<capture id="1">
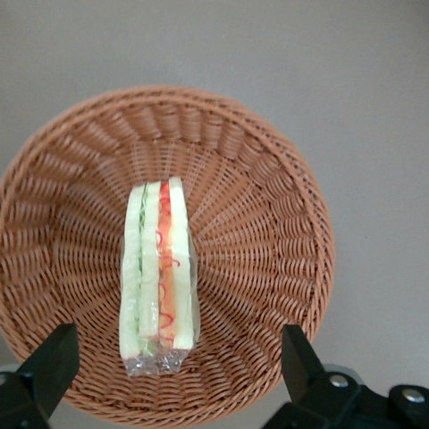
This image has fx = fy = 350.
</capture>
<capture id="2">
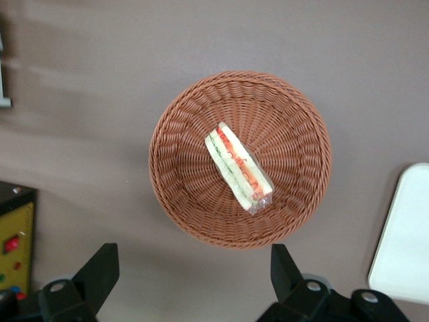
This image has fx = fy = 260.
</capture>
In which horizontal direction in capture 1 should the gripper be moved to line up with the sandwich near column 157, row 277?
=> left
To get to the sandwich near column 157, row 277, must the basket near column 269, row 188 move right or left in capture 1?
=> left
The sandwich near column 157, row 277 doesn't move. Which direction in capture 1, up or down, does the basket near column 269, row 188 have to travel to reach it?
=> down
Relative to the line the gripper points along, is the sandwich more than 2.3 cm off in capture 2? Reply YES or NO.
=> YES
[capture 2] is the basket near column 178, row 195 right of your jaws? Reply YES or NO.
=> NO
